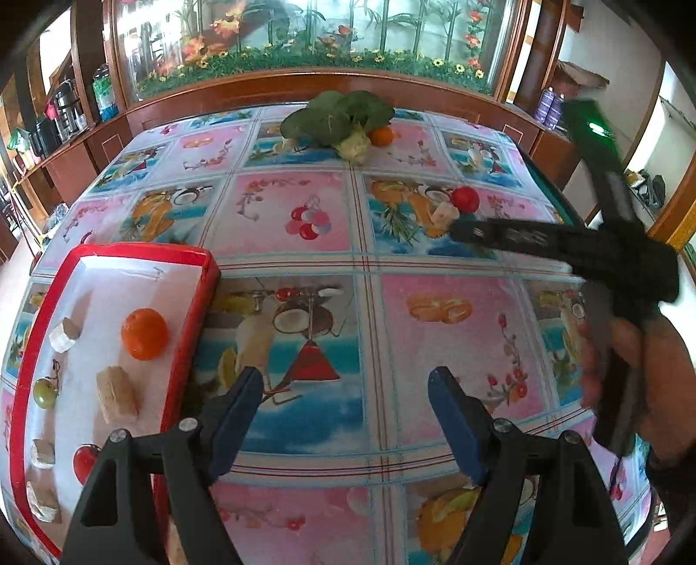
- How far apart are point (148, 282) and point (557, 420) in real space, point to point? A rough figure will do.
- 355 millimeters.
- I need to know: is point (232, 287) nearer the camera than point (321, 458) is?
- No.
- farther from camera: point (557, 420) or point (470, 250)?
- Point (470, 250).
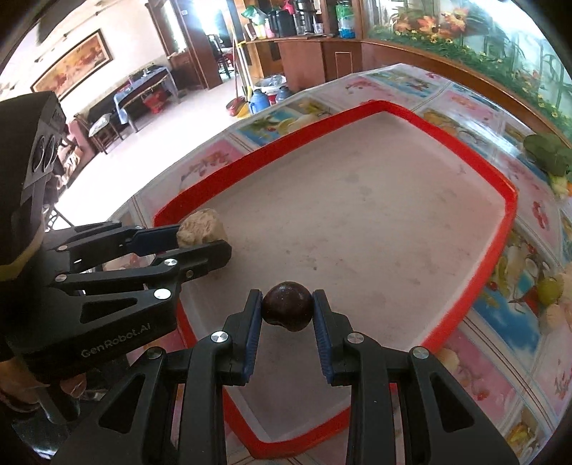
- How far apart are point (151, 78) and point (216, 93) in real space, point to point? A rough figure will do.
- 1067 millimeters.
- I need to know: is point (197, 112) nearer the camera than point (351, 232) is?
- No.
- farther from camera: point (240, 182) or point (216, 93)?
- Point (216, 93).
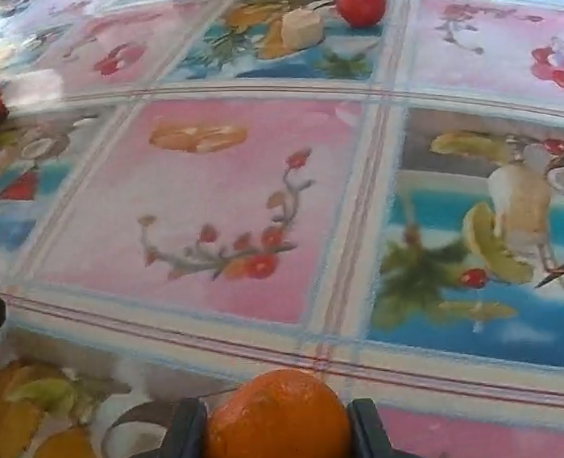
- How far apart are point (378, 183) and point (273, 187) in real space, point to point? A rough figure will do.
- 44 millimeters.
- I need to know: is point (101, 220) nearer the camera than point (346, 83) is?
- Yes.
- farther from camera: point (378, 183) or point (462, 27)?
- Point (462, 27).
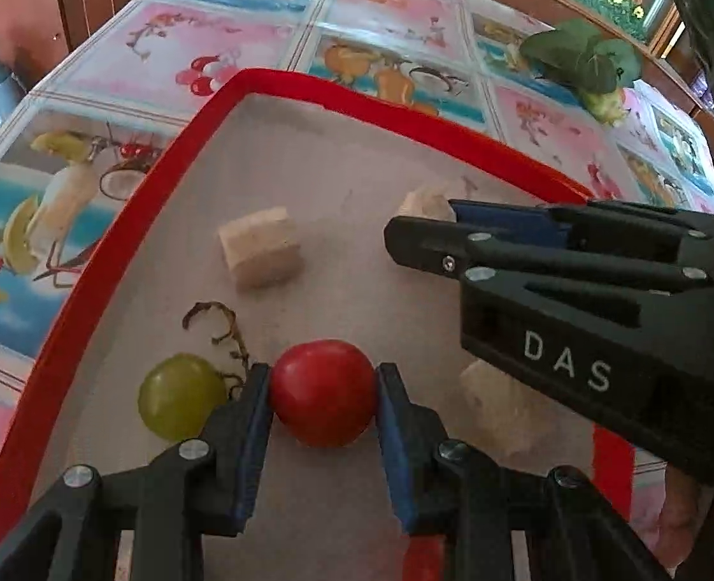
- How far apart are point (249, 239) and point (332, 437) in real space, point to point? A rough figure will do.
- 68 millimeters.
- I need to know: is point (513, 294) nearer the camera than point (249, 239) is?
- Yes.
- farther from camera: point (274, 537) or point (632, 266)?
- Point (274, 537).
